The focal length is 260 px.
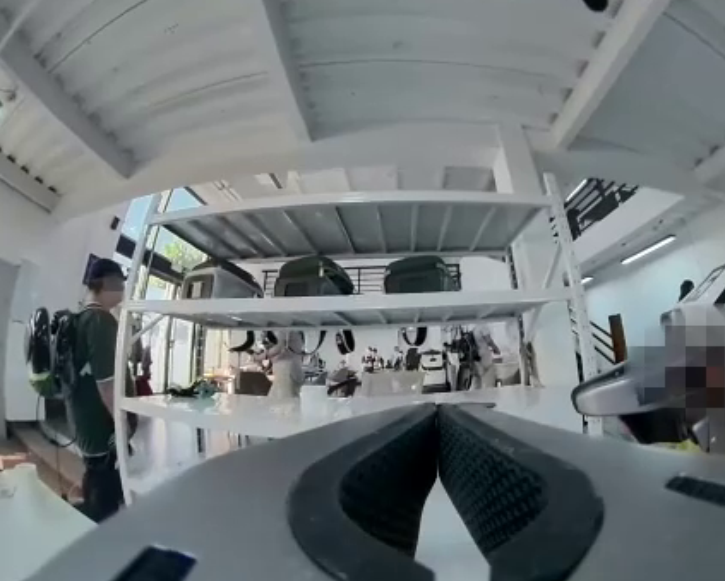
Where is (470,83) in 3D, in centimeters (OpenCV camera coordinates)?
(62.9, -135.7, 130.0)

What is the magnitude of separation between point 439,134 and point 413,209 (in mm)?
1028

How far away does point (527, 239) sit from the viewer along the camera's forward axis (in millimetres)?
1285

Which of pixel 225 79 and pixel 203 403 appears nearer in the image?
pixel 203 403

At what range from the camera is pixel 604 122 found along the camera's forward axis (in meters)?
1.252

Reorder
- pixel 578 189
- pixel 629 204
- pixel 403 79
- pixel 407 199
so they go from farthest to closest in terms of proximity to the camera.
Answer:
pixel 578 189
pixel 629 204
pixel 403 79
pixel 407 199

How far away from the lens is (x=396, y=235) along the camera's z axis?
1.314 meters

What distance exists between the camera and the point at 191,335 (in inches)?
222.73

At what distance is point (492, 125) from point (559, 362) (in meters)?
1.740

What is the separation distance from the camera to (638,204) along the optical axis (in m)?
2.342

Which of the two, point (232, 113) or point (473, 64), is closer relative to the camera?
point (473, 64)

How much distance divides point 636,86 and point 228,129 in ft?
10.213

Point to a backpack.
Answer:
(64, 347)

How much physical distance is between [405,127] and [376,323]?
4.607 ft

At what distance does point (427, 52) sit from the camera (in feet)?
3.810

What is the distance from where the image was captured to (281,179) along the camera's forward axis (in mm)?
5767

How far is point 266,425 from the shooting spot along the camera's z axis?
0.816 meters

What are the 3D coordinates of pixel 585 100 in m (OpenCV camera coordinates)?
(1.346, -1.245, 1.024)
